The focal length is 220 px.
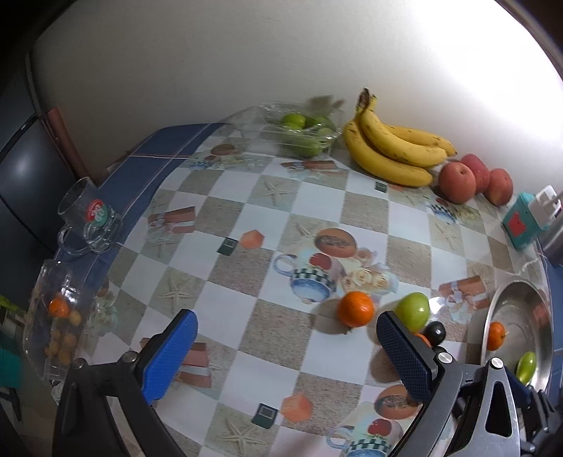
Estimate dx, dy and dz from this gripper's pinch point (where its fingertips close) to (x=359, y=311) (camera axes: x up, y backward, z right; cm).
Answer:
(-2.5, -5.8, 7.0)

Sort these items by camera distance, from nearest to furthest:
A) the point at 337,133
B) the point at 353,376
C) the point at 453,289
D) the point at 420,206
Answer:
the point at 353,376
the point at 453,289
the point at 420,206
the point at 337,133

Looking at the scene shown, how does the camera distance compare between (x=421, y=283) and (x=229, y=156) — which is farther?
(x=229, y=156)

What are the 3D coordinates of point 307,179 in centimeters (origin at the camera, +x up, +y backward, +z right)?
(10.6, -32.2, 3.4)

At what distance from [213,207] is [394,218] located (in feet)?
0.857

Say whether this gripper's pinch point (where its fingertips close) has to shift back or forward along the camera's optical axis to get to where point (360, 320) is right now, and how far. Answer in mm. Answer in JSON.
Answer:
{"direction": "forward", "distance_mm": 58}

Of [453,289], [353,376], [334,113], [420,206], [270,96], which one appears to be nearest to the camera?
[353,376]

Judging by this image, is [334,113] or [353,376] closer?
[353,376]

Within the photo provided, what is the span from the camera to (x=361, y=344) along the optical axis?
0.197m

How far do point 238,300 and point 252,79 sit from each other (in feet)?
1.485

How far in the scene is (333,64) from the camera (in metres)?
0.300

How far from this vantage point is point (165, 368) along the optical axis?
2.71 inches

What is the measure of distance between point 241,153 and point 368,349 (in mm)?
378

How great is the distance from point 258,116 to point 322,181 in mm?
220

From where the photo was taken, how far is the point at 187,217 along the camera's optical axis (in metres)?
0.301

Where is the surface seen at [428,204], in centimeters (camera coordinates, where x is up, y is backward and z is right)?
(6.9, -28.6, 23.0)

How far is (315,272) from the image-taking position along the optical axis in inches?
9.63

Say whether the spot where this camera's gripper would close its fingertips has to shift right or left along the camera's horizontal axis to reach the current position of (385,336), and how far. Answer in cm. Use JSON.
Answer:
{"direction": "right", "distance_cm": 5.2}

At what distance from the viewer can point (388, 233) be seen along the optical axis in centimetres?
26.2

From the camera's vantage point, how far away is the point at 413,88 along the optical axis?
275mm

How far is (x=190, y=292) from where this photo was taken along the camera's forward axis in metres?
0.240

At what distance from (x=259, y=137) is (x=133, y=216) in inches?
10.62

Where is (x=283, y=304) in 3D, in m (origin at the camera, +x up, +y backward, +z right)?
(-0.062, -0.227, -0.002)

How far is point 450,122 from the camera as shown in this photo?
0.284m

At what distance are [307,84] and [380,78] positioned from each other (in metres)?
0.151

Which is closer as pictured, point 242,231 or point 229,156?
point 242,231

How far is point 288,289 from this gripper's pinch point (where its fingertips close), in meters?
0.106
